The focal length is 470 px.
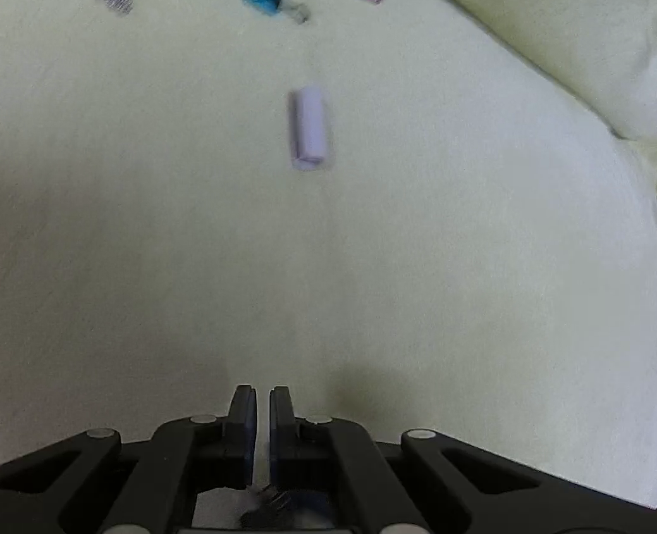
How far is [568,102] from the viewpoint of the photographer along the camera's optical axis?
504 millimetres

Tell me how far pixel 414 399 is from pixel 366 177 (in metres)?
0.12

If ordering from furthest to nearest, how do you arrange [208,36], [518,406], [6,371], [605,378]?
[605,378] > [518,406] > [208,36] > [6,371]

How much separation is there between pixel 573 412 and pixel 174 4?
39.8 cm

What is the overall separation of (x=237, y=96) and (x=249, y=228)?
6.7 cm

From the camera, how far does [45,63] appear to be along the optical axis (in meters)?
0.17

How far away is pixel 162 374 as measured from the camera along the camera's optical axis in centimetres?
16.8

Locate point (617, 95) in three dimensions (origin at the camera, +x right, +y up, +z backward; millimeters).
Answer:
(388, 229, -524)

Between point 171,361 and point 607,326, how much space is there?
0.43m

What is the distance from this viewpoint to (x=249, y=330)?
0.20 metres

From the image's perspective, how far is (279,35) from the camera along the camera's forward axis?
245mm

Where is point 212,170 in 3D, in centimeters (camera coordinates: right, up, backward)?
(-4.9, 4.2, -20.2)

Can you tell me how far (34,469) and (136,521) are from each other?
0.03m

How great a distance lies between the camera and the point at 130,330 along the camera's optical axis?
0.17 metres

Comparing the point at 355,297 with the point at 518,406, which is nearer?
the point at 355,297

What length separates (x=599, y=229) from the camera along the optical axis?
46.5cm

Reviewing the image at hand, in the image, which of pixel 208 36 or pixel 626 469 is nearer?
pixel 208 36

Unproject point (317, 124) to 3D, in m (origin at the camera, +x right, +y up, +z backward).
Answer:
(-0.005, 0.072, -0.237)

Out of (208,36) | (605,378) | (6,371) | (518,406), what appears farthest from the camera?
(605,378)

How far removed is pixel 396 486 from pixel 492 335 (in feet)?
0.77

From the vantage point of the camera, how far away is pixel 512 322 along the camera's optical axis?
310mm

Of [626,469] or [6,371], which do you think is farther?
[626,469]

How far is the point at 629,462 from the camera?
425 mm
